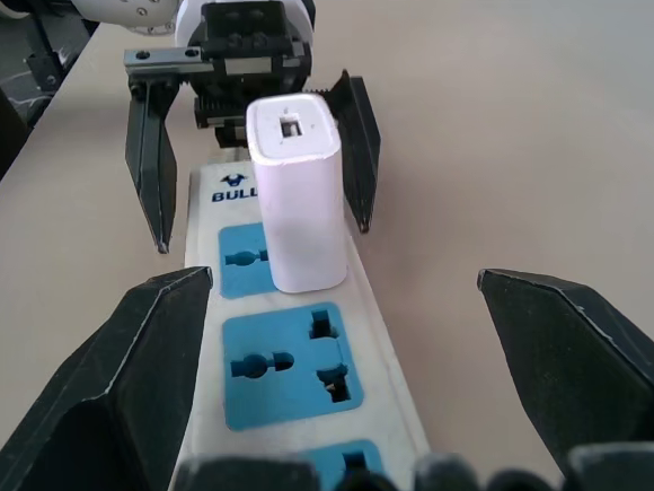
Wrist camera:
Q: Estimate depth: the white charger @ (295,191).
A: ~11.7 cm
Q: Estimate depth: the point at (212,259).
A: ~14.6 cm
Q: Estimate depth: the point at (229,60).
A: ~17.3 cm
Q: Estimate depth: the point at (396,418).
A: ~10.8 cm
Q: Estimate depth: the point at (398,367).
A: ~11.8 cm
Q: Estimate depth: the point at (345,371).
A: ~11.8 cm
